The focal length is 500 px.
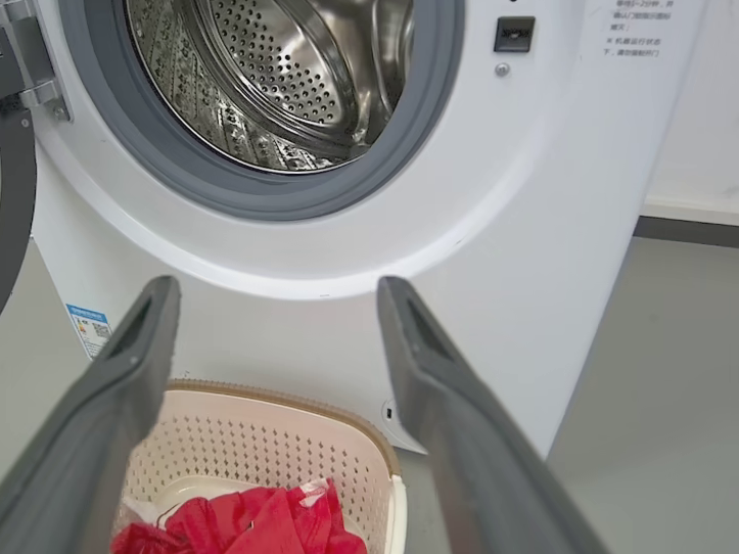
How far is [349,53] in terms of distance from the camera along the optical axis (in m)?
0.744

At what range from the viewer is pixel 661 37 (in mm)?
318

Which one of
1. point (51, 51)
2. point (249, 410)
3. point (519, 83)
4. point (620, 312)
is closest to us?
point (519, 83)

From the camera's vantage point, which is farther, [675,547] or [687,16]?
[675,547]

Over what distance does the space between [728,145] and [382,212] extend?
2.407ft

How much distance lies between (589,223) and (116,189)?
44.1cm

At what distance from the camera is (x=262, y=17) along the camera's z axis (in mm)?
727

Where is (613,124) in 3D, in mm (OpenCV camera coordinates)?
(150, -97, 351)

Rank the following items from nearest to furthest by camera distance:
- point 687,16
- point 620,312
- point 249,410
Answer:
point 687,16, point 249,410, point 620,312

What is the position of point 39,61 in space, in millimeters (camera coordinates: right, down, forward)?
(-310, -205, 424)

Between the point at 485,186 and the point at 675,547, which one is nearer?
the point at 485,186

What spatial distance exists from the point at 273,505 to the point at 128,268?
0.303 metres

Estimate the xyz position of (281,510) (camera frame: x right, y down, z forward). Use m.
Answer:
(-0.090, 0.235, 0.508)

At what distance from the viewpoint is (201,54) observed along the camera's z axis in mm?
745

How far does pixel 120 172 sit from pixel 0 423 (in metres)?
0.451

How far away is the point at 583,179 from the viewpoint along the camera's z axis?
1.237 ft

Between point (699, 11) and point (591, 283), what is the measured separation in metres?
0.192

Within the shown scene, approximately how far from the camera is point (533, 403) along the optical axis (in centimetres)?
52.0

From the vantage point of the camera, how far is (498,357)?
1.620ft

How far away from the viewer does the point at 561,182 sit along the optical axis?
0.382 m

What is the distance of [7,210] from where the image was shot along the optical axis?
0.426 metres

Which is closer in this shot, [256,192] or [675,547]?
[256,192]

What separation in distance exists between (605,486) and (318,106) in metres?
0.626
